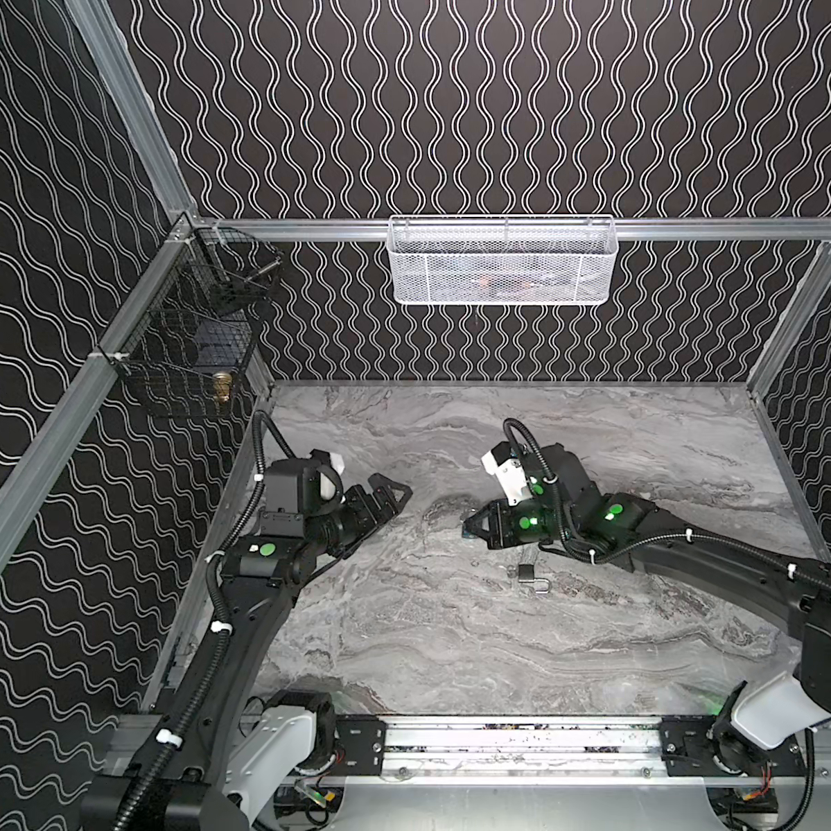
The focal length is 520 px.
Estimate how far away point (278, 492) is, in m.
0.59
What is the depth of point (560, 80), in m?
0.79
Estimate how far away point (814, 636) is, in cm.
43.1
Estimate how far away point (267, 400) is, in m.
1.23
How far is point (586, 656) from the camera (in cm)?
84.2
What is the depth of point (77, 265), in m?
0.69
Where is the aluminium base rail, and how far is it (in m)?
(427, 749), 0.769 m
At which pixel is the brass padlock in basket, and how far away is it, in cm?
(221, 380), 82.0 cm
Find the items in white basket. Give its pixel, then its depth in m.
(484, 281), 0.975 m
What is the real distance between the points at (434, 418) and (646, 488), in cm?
47.9
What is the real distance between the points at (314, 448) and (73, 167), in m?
0.49
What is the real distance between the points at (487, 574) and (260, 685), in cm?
40.4
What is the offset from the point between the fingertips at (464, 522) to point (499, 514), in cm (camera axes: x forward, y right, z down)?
-9.4, 5.1, -2.5
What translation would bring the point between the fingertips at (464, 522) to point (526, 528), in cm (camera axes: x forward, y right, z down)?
-10.0, 8.6, -0.8
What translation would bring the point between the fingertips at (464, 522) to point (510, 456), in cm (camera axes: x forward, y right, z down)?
-5.8, 6.7, -10.2
